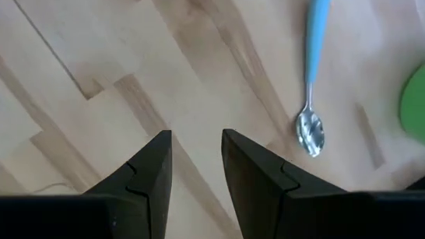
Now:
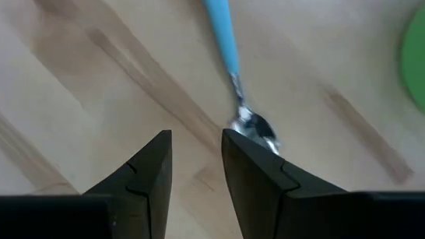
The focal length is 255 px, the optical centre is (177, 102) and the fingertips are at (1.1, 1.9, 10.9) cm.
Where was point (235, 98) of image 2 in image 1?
[304, 98]
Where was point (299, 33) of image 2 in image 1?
[353, 62]
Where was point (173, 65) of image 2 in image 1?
[271, 67]
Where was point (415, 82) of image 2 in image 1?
[408, 113]
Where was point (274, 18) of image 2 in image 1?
[343, 48]
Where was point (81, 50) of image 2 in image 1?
[211, 43]
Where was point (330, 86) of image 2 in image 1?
[359, 103]
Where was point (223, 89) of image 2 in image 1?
[298, 90]
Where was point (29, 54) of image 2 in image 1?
[171, 37]
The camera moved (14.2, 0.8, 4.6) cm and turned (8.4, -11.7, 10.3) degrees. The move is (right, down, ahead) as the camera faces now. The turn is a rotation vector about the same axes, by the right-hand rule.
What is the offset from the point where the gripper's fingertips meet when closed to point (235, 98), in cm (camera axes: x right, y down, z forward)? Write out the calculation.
Match in image 1: (304, 98)
Lens distortion: small
Corrected for the turn = (304, 98) rotated by (-8.4, 11.7, -10.3) degrees = (378, 106)
Shift in x = 378 - 235 = 143 px
Pixels from centre = 378 - 177 = 201 px
Depth = (focal length · move right - pixels from centre · move ahead) / shift = (255 · 14.2 - 201 · 4.6) / 143 = (3621 - 924.6) / 143 = 2696.4 / 143 = 18.9 cm
Right of the camera = (x - centre x) · depth / focal length = (235 - 177) · 18.9 / 255 = 4.3 cm
Down from the camera = (y - centre y) · depth / focal length = (98 - 102) · 18.9 / 255 = -0.3 cm
From the fingertips = (right, down, depth) - fingertips = (4.3, -0.3, 18.9) - (1.1, 1.9, 10.9) = (3.2, -2.2, 8.0) cm
Between the fingers? no
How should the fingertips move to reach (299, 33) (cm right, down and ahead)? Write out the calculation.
Match in image 1: (353, 62)
Lens distortion: small
Corrected for the turn = (353, 62) rotated by (-8.4, 11.7, -10.3) degrees = (429, 55)
Shift in x = 429 - 299 = 130 px
Pixels from centre = 429 - 177 = 252 px
Depth = (focal length · move right - pixels from centre · move ahead) / shift = (255 · 14.2 - 252 · 4.6) / 130 = (3621 - 1159.2) / 130 = 2461.8 / 130 = 18.9 cm
Right of the camera = (x - centre x) · depth / focal length = (299 - 177) · 18.9 / 255 = 9.0 cm
Down from the camera = (y - centre y) · depth / focal length = (33 - 102) · 18.9 / 255 = -5.1 cm
From the fingertips = (right, down, depth) - fingertips = (9.0, -5.1, 18.9) - (1.1, 1.9, 10.9) = (7.9, -7.0, 8.0) cm
Between the fingers? no
